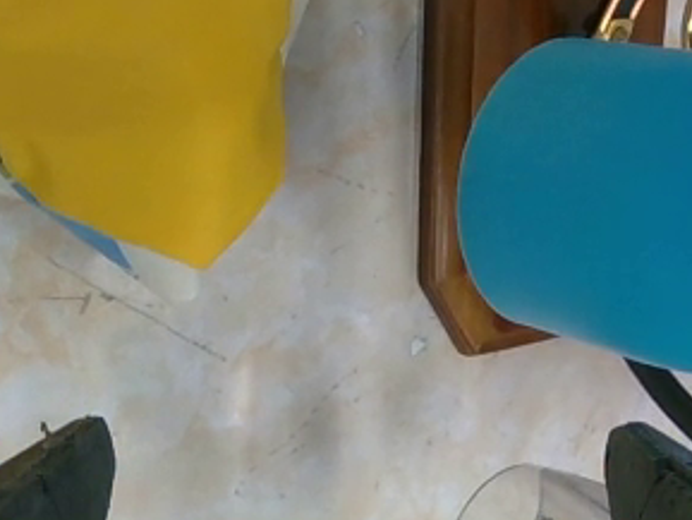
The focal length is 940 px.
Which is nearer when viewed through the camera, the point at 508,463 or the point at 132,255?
the point at 132,255

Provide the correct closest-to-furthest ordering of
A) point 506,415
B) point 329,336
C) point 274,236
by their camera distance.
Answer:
point 274,236, point 329,336, point 506,415

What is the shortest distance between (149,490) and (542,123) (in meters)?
0.190

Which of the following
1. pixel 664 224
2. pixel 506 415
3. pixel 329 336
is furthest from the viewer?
pixel 506 415

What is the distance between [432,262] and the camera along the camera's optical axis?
37.7 centimetres

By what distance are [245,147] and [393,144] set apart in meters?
0.111

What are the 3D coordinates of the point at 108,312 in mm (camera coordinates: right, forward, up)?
(-77, 305, -17)

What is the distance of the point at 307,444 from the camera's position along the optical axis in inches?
14.32

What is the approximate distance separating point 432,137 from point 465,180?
13.2 centimetres

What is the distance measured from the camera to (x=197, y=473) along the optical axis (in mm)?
336

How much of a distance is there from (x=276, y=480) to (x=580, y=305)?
17.7 centimetres

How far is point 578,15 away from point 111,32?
0.214 meters

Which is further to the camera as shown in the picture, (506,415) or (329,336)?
(506,415)

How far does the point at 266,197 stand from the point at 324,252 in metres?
0.075

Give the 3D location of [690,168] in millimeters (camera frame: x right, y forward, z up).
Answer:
(73, 198, 19)

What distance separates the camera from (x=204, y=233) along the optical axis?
26.5 cm

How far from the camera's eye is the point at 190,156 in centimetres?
25.4

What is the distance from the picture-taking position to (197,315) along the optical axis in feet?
1.067

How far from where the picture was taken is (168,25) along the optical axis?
250mm

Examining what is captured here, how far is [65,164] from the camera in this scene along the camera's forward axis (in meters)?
0.239

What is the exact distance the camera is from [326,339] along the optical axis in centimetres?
36.1

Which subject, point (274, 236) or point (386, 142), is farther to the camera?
point (386, 142)

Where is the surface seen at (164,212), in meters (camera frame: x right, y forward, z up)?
(-0.049, 0.254, 0.013)
